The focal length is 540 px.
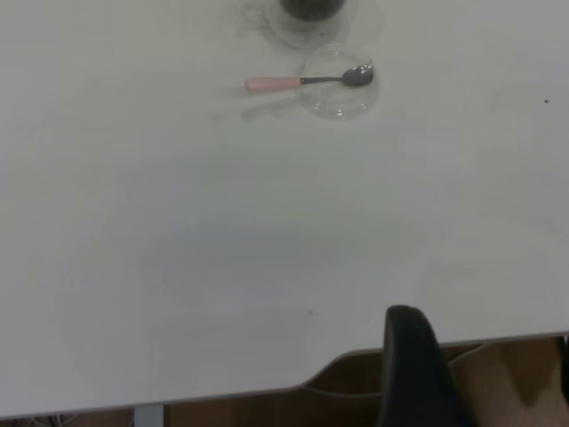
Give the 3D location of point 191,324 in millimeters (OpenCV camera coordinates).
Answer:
(-85, 90, 467)

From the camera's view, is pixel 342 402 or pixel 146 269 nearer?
pixel 146 269

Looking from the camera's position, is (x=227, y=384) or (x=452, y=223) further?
(x=452, y=223)

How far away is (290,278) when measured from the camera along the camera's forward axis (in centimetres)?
48.7

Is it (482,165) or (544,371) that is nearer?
(482,165)

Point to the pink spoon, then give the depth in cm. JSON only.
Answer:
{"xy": [306, 80], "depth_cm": 57.5}

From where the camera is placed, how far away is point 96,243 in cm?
49.5

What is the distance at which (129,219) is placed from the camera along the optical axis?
506 mm

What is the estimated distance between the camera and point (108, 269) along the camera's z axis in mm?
485

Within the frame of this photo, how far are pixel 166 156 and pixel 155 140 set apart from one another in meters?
0.021

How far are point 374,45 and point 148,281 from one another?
349 millimetres

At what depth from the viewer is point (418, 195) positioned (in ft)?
1.721

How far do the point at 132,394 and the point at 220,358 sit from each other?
0.246ft

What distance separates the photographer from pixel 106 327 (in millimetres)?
464

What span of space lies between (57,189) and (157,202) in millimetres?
95

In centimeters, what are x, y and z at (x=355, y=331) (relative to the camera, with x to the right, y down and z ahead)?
(5.6, 9.6, 46.9)

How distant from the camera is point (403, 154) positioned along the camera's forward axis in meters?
0.543

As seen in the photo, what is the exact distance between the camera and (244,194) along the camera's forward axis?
0.521m
